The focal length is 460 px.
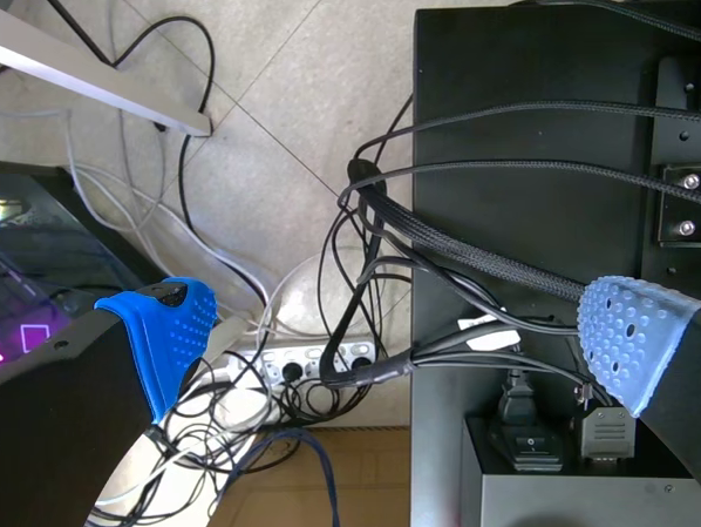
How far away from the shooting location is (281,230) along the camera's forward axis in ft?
2.704

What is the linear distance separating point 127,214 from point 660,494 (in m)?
0.847

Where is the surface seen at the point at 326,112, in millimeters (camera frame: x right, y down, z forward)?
(-40, -256, 790)

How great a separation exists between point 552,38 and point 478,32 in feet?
0.157

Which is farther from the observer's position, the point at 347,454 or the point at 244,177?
the point at 244,177

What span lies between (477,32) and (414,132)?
0.074m

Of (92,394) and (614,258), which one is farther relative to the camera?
(614,258)

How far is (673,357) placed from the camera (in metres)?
0.079

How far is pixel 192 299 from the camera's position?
4.09 inches

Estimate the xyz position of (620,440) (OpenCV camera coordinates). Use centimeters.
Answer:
(16.9, 11.1, 27.9)

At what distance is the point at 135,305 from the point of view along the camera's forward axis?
0.087 meters

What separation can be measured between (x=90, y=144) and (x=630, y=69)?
0.842m

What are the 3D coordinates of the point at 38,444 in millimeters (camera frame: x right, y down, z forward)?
(-44, 26, 65)

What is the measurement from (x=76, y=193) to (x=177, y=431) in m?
0.454

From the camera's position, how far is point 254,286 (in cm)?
83.9

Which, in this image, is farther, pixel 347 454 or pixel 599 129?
pixel 347 454

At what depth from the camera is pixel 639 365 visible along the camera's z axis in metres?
0.087

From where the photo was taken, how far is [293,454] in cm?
72.3

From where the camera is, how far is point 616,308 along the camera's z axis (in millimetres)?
94

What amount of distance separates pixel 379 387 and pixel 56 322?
0.538m

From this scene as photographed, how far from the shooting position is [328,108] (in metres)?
0.788

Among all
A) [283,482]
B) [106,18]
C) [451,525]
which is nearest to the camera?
[451,525]

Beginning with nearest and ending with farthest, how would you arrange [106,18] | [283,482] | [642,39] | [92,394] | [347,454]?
1. [92,394]
2. [642,39]
3. [283,482]
4. [347,454]
5. [106,18]
